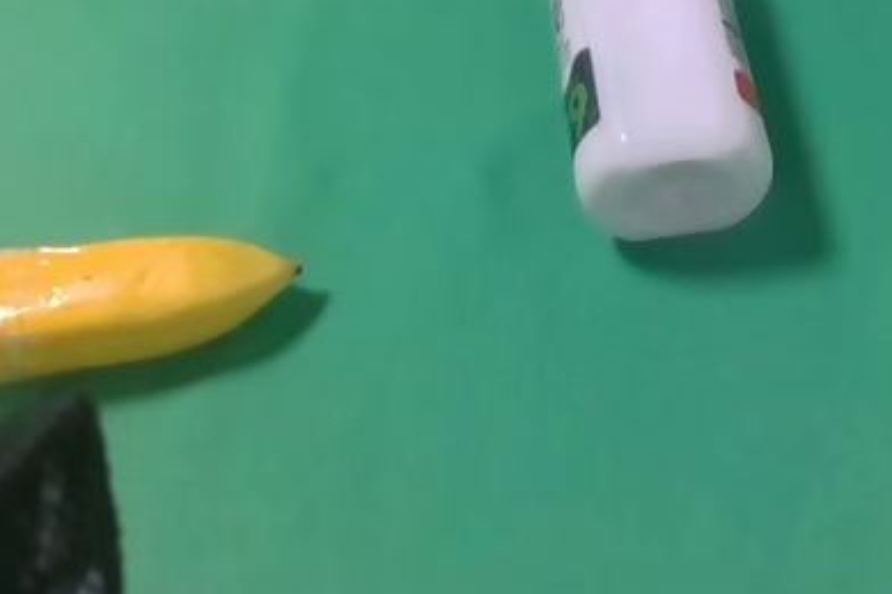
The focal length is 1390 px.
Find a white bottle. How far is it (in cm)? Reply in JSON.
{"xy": [668, 138], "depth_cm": 38.5}
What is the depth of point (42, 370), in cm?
39.1
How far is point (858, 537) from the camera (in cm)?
35.5
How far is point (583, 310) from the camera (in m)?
0.402
